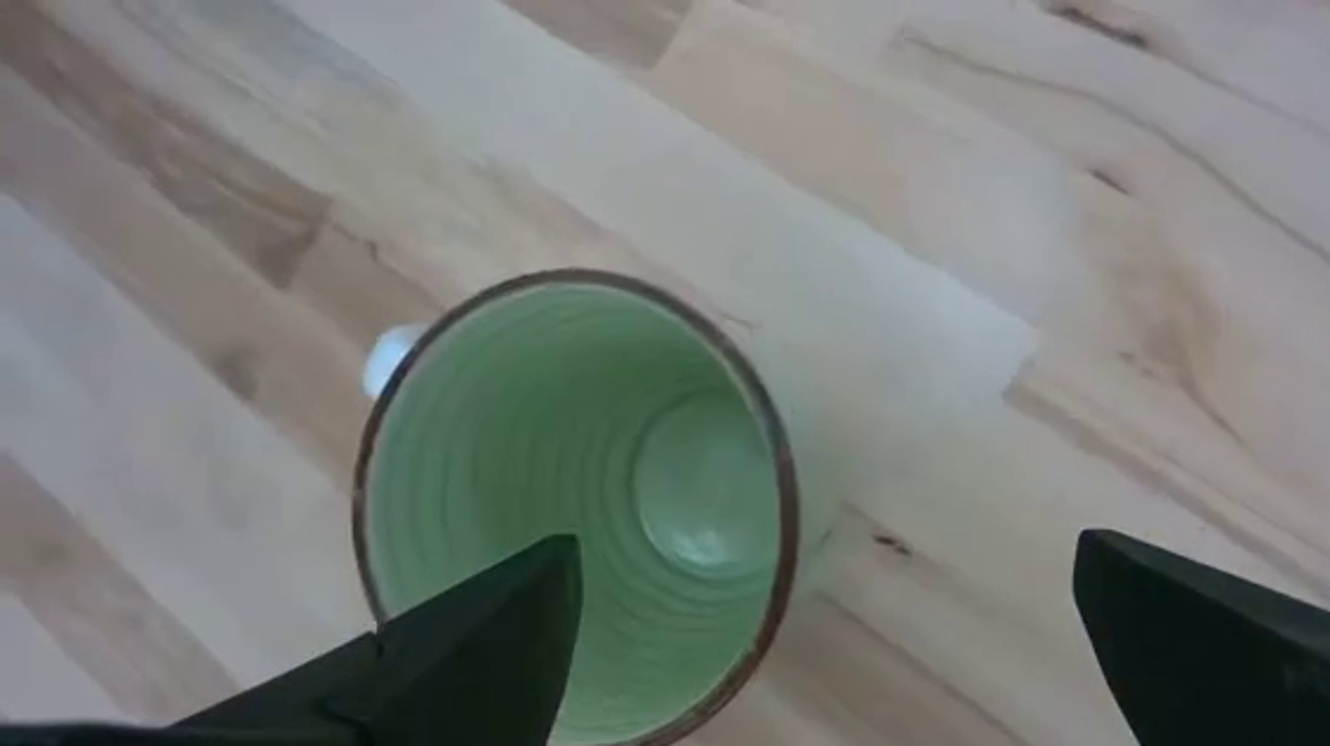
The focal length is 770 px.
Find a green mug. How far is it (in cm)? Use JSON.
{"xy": [577, 509], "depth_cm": 20.8}
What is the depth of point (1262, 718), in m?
0.07
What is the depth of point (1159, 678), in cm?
8.8
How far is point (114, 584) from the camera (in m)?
0.30
